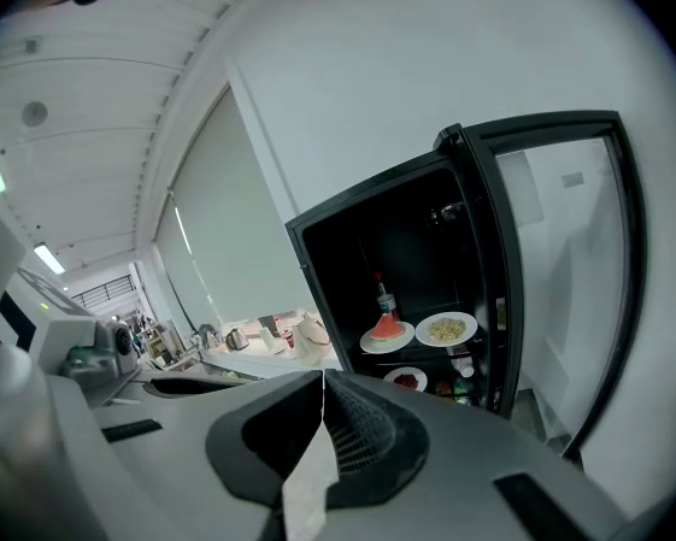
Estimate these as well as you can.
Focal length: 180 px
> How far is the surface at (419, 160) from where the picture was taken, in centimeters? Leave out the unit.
27.2
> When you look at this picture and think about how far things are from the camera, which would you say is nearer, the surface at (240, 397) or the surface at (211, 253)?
surface at (240, 397)
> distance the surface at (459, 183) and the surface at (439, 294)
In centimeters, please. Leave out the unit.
42.7
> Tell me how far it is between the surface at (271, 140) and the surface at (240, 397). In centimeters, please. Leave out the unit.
105.5
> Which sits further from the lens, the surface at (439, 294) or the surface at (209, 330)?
surface at (209, 330)
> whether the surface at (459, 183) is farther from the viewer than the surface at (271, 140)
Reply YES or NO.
NO
